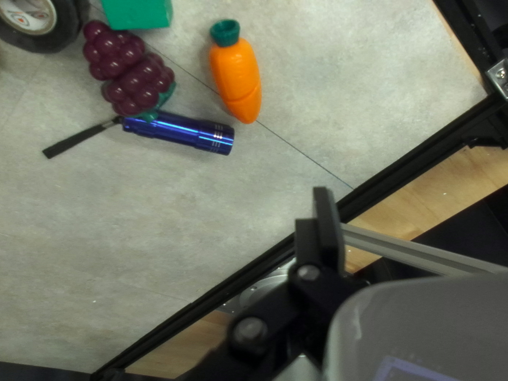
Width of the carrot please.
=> 1.3 inches
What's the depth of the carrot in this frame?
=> 10.4 inches
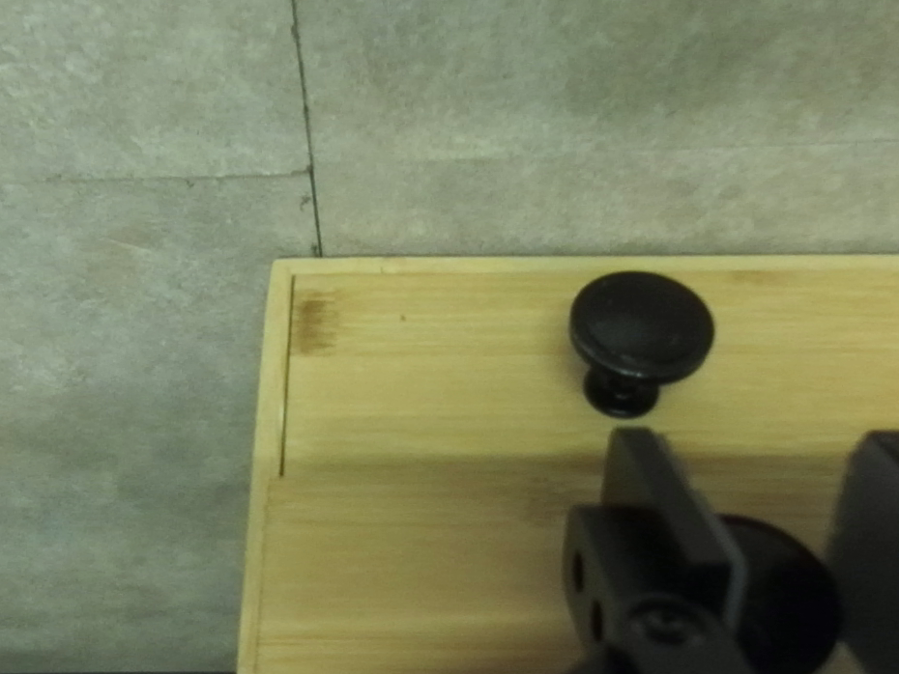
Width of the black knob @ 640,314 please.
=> 1.2 inches
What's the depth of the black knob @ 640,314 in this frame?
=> 9.2 inches
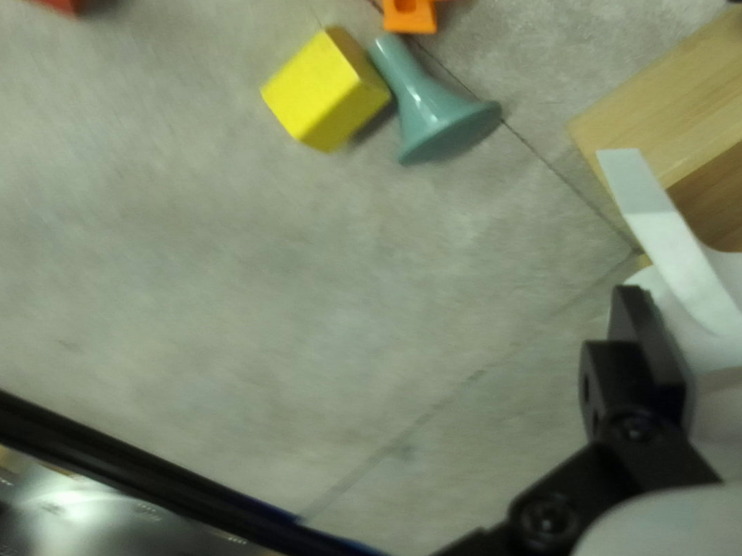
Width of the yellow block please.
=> 1.8 inches
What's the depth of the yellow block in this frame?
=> 12.1 inches
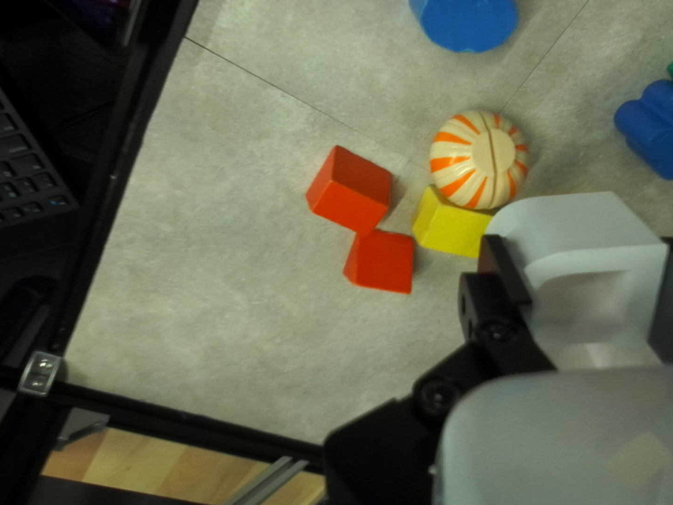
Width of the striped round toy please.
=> 2.0 inches
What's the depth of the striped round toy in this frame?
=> 10.3 inches
